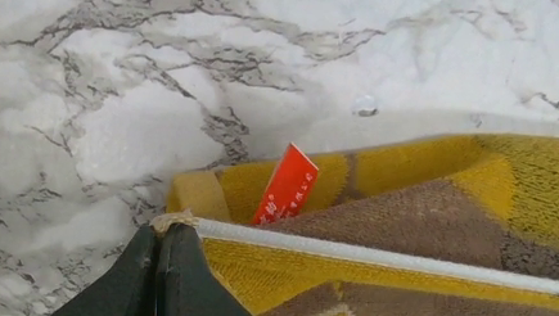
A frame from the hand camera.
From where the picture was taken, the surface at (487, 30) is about 24.8 centimetres away.
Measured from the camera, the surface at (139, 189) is 21.9 centimetres away.
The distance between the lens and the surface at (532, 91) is 25.2 centimetres.
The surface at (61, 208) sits 21.3 centimetres from the camera.
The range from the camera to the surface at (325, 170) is 23.0 centimetres.
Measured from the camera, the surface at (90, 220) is 21.5 centimetres away.
